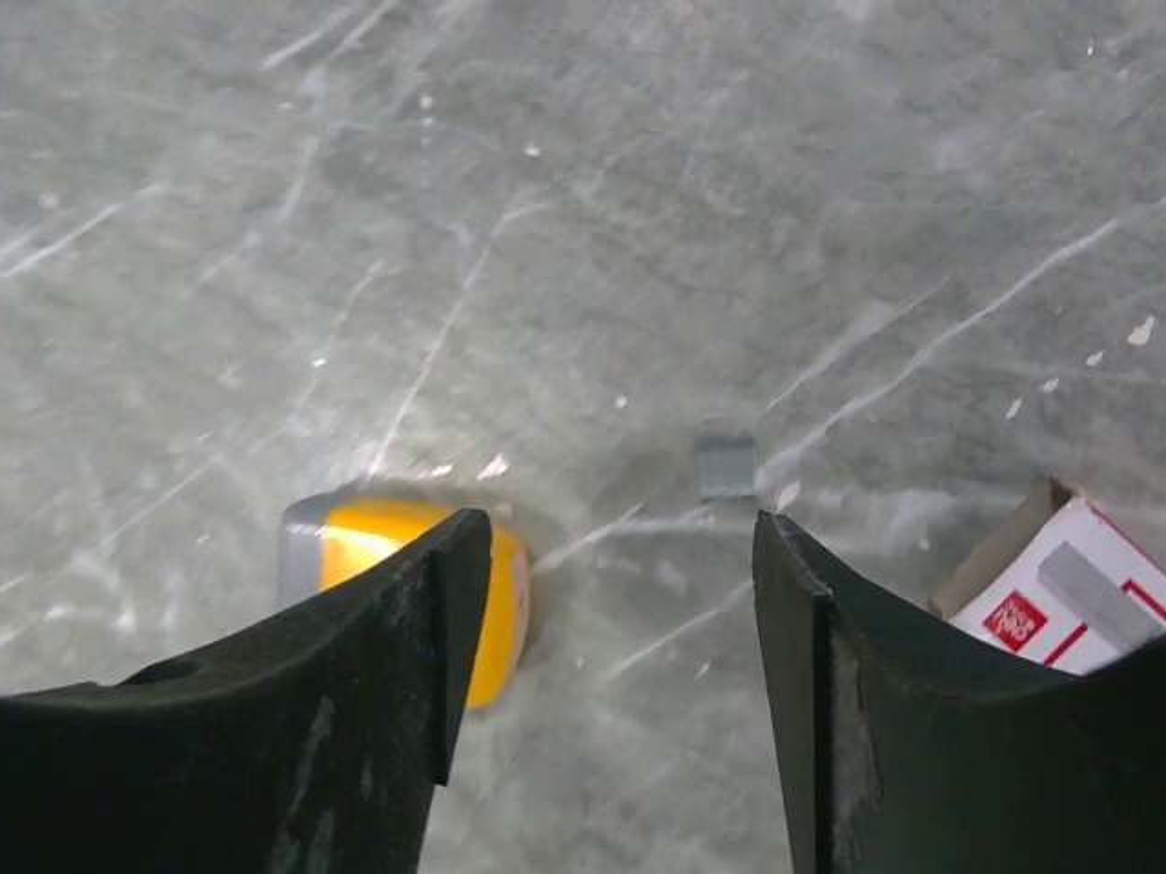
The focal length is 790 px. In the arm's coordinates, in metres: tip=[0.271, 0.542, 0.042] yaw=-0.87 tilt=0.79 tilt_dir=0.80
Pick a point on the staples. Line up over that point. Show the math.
Staples: pixel (724, 465)
Spot straight below the gripper: (640, 502)
Offset right in the picture ≈ 0.019 m
Offset up in the picture ≈ 0.009 m
Picture right, in the arm's axes = (cos(yaw), sin(yaw)) = (cos(-0.87), sin(-0.87)) = (0.645, -0.764)
Picture up, in the arm's axes = (-sin(yaw), cos(yaw)) = (0.764, 0.645)
Move = offset right · picture right + offset up · picture up = 0.019 · (0.645, -0.764) + 0.009 · (0.764, 0.645) = (0.019, -0.009) m
Target = tip + move = (0.271, 0.542) + (0.019, -0.009) = (0.290, 0.533) m
Length of the move = √(0.019² + (-0.009)²) = 0.021 m
Lined up already (within 0.02 m)? 0.021 ≥ 0.02, so no
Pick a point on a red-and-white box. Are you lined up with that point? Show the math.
Red-and-white box: pixel (1073, 590)
Spot straight below the gripper: (640, 502)
Offset right in the picture ≈ 0.090 m
Offset up in the picture ≈ -0.014 m
Picture right, in the arm's axes = (cos(yaw), sin(yaw)) = (cos(-0.87), sin(-0.87)) = (0.645, -0.764)
Picture up, in the arm's axes = (-sin(yaw), cos(yaw)) = (0.764, 0.645)
Move = offset right · picture right + offset up · picture up = 0.090 · (0.645, -0.764) + (-0.014) · (0.764, 0.645) = (0.047, -0.078) m
Target = tip + move = (0.271, 0.542) + (0.047, -0.078) = (0.318, 0.464) m
Length of the move = √(0.047² + (-0.078)²) = 0.091 m
Lined up (within 0.02 m)? 0.091 ≥ 0.02, so no
